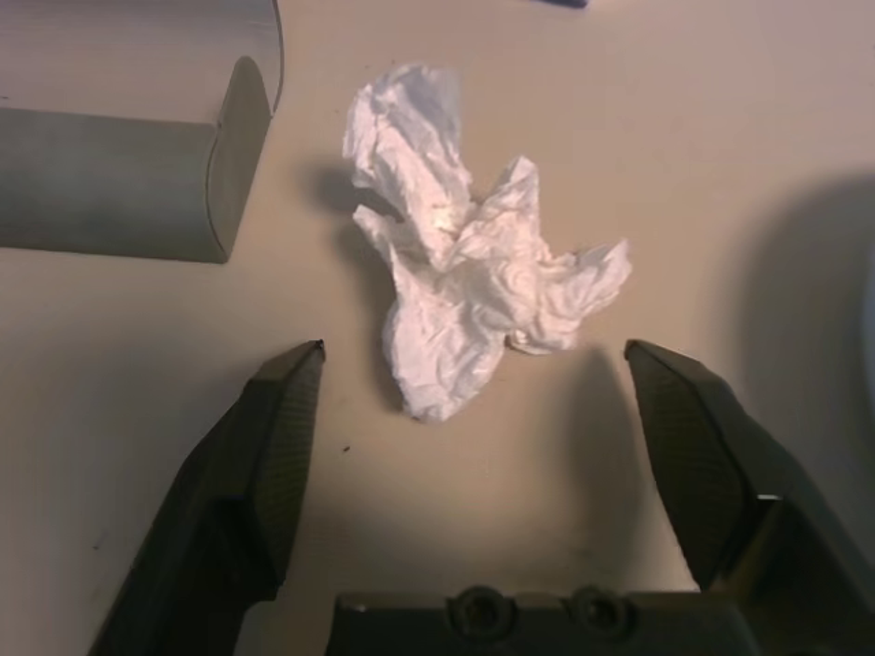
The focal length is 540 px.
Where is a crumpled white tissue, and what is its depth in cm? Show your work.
Location: (465, 282)
Edges: (375, 81), (531, 353)
Span in pixels = √((531 − 375)² + (353 − 81)²) = 314 px
Actual span ≈ 7.4 cm
Distance from the camera = focal length × actual span / span in pixels = 540 × 7.4 / 314 = 12.7 cm
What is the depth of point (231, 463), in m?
0.081
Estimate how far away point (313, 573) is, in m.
0.108
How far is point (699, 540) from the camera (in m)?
0.090
